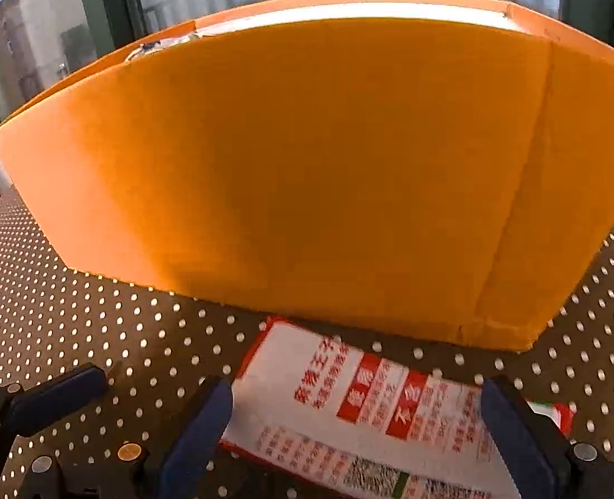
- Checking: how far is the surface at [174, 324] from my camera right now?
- 15.3 centimetres
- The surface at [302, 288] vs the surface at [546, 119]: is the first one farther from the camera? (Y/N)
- Y
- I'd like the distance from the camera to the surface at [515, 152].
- 6.6 centimetres
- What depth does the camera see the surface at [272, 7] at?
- 24.3 centimetres
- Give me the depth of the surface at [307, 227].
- 10.5 centimetres
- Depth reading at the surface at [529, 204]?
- 7.4 centimetres
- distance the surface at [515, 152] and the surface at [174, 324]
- 15.2 centimetres
